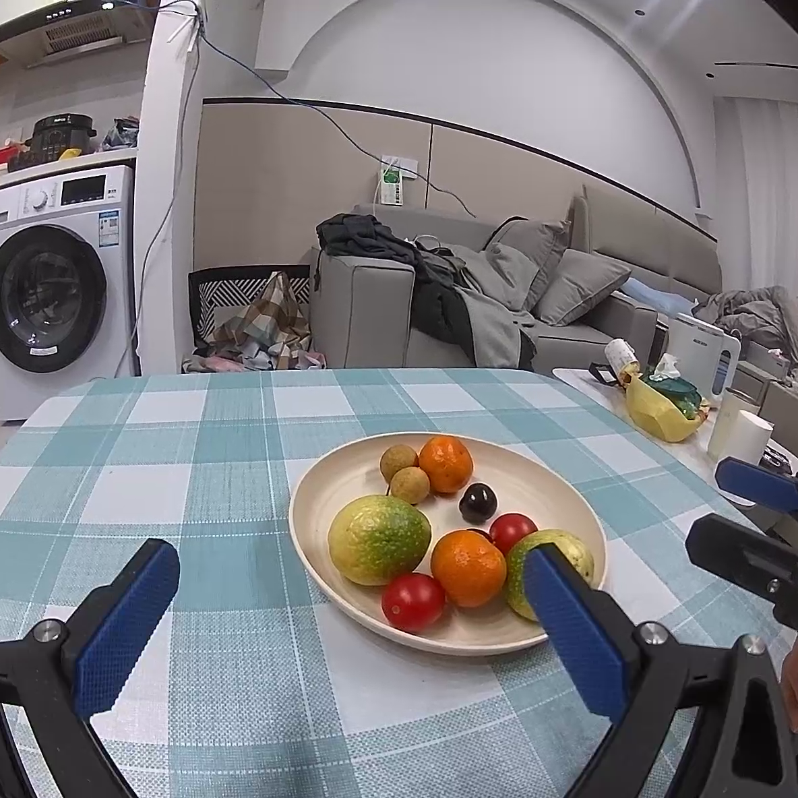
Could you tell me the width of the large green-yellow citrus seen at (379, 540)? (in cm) 5.2 cm wide.
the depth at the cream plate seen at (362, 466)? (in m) Estimated at 0.304 m.
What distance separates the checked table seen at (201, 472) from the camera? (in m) I'd estimate 0.300 m.
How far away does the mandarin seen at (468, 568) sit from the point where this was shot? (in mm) It's about 178 mm away.
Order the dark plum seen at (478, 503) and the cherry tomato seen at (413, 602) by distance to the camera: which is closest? The cherry tomato is in front.
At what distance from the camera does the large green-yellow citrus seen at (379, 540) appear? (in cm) Its depth is about 18.9 cm.
